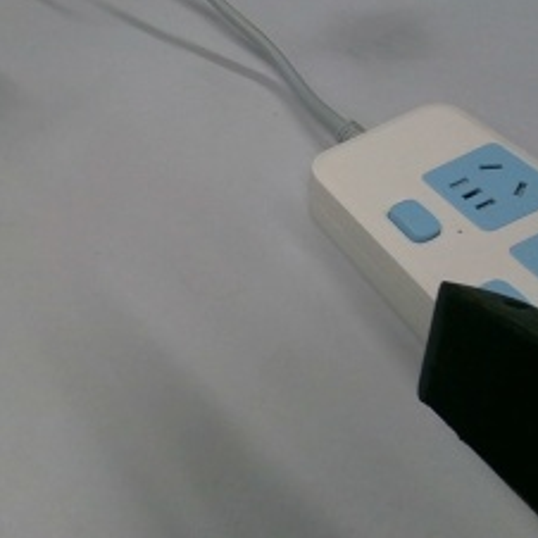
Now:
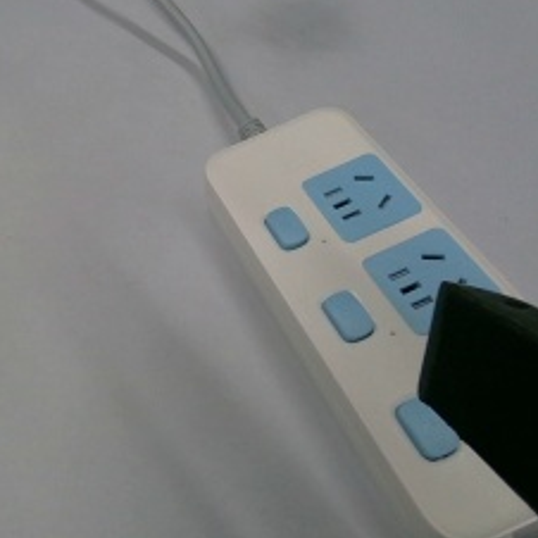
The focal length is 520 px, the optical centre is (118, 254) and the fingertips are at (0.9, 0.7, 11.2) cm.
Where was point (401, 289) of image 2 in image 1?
out of view
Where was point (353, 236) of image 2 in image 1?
[492, 225]
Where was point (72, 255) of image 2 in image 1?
[166, 268]
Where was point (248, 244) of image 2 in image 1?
[373, 239]
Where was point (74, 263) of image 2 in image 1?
[169, 275]
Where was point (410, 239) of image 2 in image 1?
out of view
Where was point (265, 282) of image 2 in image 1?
[395, 277]
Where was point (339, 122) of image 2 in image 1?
[449, 116]
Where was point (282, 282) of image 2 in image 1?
[419, 274]
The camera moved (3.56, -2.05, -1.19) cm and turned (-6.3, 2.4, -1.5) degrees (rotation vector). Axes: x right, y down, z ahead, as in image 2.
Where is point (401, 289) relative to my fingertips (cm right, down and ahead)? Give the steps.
Match in image 1: out of view, so can't triangulate
Depth ≈ 18.3 cm
Right of the camera = (x - centre x) · depth / focal length = (401 - 118) · 18.3 / 520 = 10.0 cm
Down from the camera = (y - centre y) · depth / focal length = (289 - 254) · 18.3 / 520 = 1.2 cm
From the fingertips = (right, down, depth) - fingertips = (10.0, 1.2, 18.3) - (0.9, 0.7, 11.2) = (9.1, 0.5, 7.1) cm
Between the fingers? no
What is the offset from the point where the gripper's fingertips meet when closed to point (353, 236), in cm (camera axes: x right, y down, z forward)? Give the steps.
Match in image 1: (492, 225)
Lens distortion: small
Corrected for the turn = (492, 225) rotated by (6.3, -2.4, 1.5) degrees = (465, 178)
Disparity in x = 465 - 353 = 112 px
Pixels from centre = 465 - 118 = 347 px
Depth = (focal length · move right - pixels from centre · move ahead) / disparity = (520 · 3.56 - 347 · (-1.19)) / 112 = (1851.2 - (-412.93)) / 112 = 2264.13 / 112 = 20.2 cm
Right of the camera = (x - centre x) · depth / focal length = (353 - 118) · 20.2 / 520 = 9.1 cm
Down from the camera = (y - centre y) · depth / focal length = (236 - 254) · 20.2 / 520 = -0.7 cm
From the fingertips = (right, down, depth) - fingertips = (9.1, -0.7, 20.2) - (0.9, 0.7, 11.2) = (8.2, -1.4, 9.0) cm
Between the fingers? no
